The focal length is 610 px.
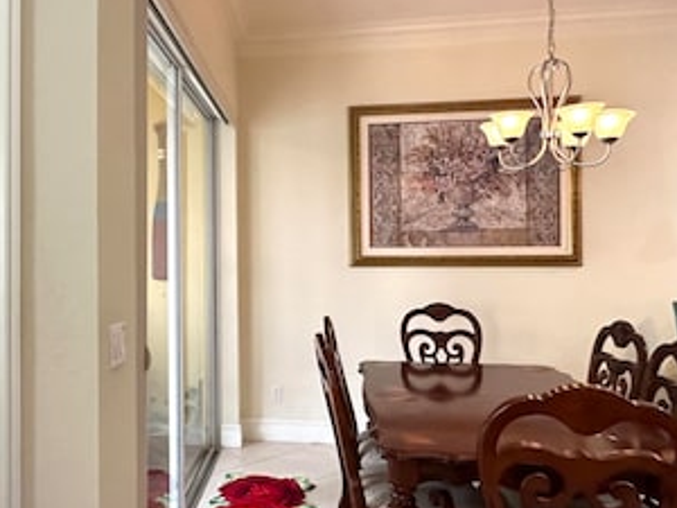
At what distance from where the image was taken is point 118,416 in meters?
1.54

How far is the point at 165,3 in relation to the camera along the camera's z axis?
2091 millimetres

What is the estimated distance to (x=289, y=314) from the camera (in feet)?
14.2

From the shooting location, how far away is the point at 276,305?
4333mm

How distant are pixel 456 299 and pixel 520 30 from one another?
6.02ft

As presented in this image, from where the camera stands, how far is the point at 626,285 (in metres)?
4.41

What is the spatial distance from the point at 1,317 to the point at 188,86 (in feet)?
7.20

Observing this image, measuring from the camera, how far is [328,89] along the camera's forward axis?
171 inches

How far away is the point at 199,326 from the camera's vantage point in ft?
12.5

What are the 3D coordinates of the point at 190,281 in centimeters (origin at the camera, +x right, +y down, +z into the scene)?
(-91, 16, 355)

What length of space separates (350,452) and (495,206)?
2.56 meters

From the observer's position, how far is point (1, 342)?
1208mm

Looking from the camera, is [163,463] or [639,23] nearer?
[163,463]

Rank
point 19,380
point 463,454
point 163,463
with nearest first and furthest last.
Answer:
point 19,380 → point 463,454 → point 163,463

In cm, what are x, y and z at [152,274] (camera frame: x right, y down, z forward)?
(-87, 9, 269)

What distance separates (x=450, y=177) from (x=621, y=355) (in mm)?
1603

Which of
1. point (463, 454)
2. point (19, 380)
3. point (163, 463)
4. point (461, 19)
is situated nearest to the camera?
point (19, 380)

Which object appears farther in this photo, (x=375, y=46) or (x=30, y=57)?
(x=375, y=46)

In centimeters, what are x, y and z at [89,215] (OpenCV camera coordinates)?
(-58, -9, 132)

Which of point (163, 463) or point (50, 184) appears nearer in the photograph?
point (50, 184)

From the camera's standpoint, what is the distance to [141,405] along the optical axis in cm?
176

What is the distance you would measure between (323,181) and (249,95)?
82 centimetres

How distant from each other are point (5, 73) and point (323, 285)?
325cm
